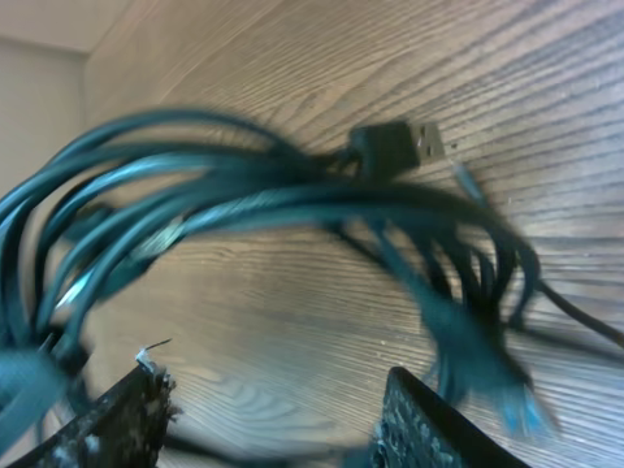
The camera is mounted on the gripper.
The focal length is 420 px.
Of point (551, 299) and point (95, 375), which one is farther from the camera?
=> Point (95, 375)
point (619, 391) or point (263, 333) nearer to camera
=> Point (619, 391)
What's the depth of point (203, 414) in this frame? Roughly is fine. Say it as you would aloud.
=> Twenty-one inches
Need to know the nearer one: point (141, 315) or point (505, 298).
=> Point (505, 298)
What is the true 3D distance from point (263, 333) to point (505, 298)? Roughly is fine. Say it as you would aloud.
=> Ten inches
